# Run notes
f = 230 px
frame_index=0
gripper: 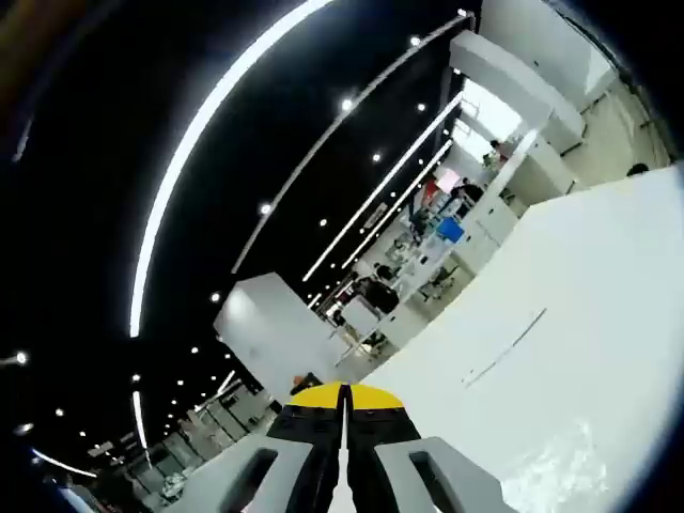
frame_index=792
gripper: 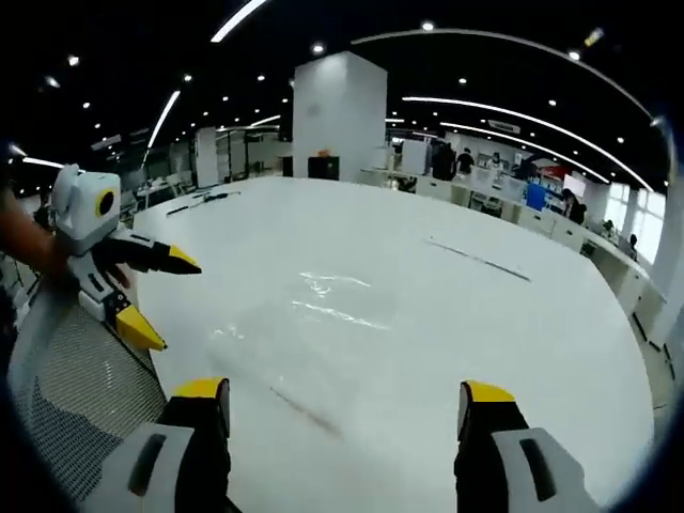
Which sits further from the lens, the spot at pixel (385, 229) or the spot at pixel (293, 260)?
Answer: The spot at pixel (385, 229).
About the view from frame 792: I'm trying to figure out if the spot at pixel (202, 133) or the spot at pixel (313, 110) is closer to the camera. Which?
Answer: The spot at pixel (313, 110).
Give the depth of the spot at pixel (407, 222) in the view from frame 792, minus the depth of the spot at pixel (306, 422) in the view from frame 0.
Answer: 0.61 m.
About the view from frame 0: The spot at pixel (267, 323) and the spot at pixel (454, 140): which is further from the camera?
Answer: The spot at pixel (454, 140).
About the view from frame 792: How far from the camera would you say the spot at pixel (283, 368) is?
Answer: About 0.22 m.
